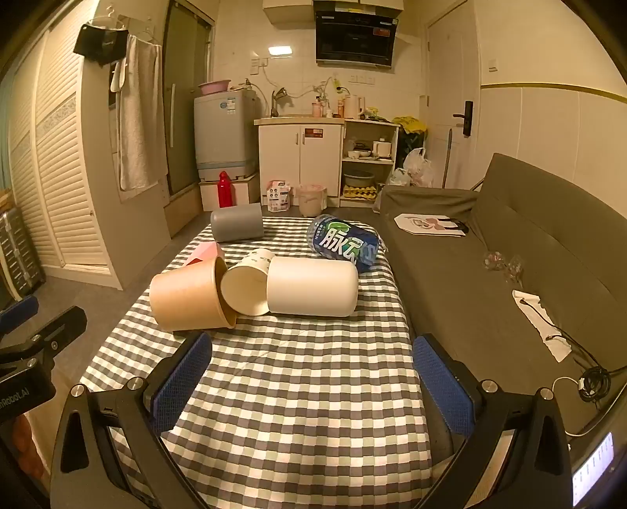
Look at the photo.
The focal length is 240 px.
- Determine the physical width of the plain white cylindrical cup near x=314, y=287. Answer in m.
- ~0.065 meters
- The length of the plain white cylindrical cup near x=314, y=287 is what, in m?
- ~0.099 meters
